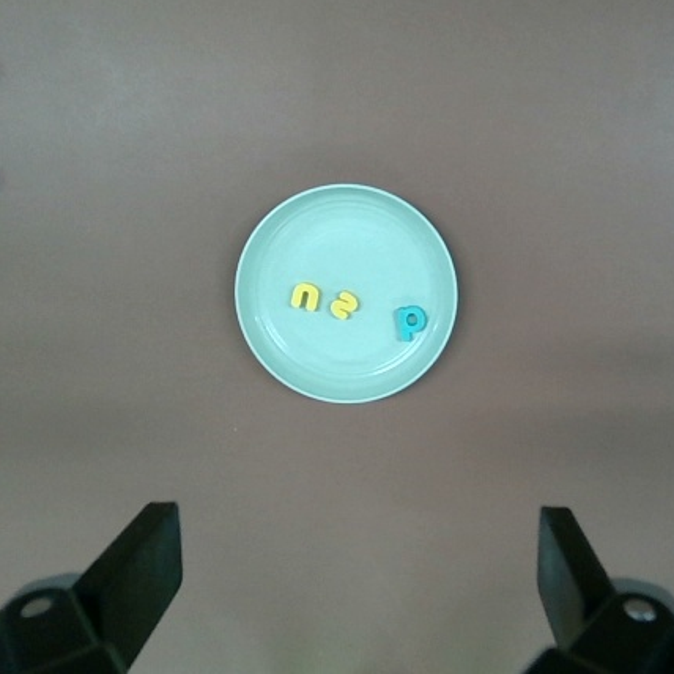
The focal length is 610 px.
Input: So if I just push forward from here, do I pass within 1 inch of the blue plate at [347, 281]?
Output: no
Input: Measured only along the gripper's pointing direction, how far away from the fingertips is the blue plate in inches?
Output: 16.0 inches
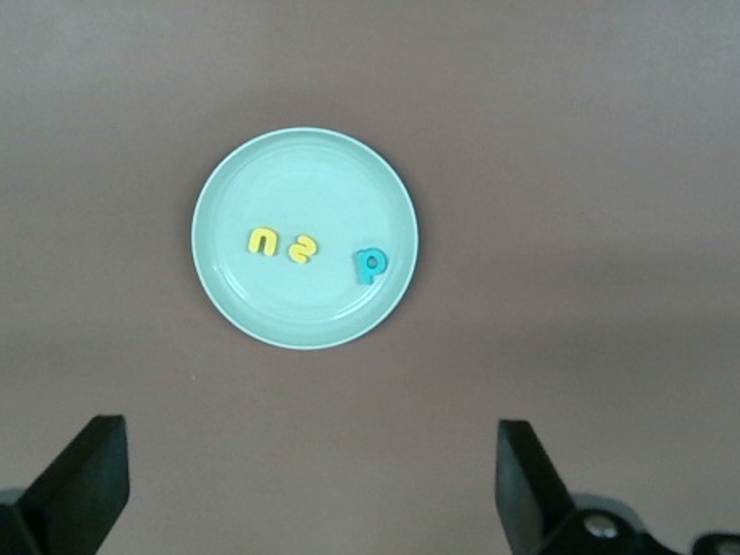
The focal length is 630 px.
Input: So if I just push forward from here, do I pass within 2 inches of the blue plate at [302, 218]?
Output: yes
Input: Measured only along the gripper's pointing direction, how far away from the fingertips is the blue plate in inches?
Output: 16.1 inches
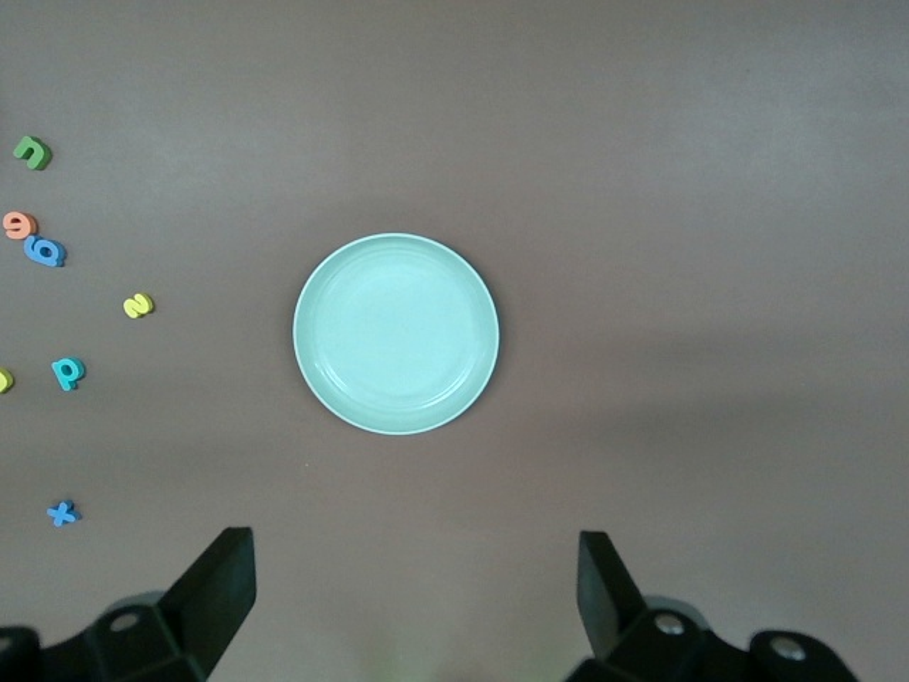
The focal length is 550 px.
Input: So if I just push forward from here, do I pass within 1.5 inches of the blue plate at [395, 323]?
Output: no
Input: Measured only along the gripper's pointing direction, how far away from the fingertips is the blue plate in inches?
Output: 15.5 inches
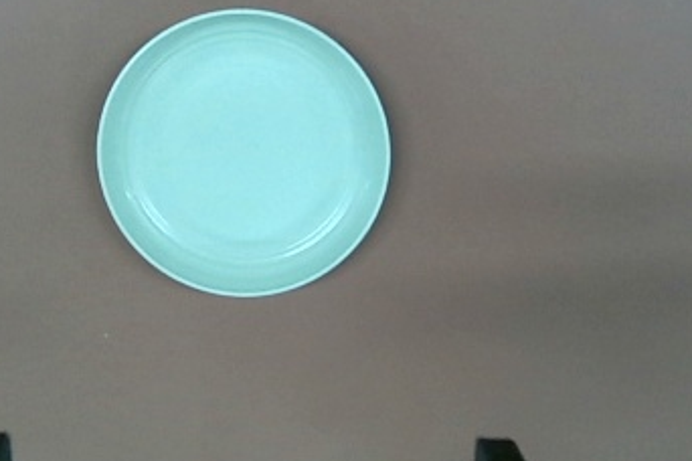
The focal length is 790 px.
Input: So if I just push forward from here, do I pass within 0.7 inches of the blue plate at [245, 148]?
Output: no
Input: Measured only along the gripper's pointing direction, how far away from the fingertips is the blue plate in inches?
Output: 15.5 inches
